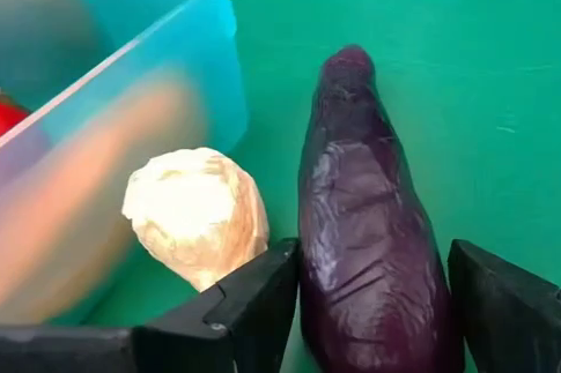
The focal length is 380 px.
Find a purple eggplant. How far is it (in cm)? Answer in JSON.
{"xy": [379, 327], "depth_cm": 8.1}
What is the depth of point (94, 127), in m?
0.096
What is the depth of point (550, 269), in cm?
12.4
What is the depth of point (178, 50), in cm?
11.1
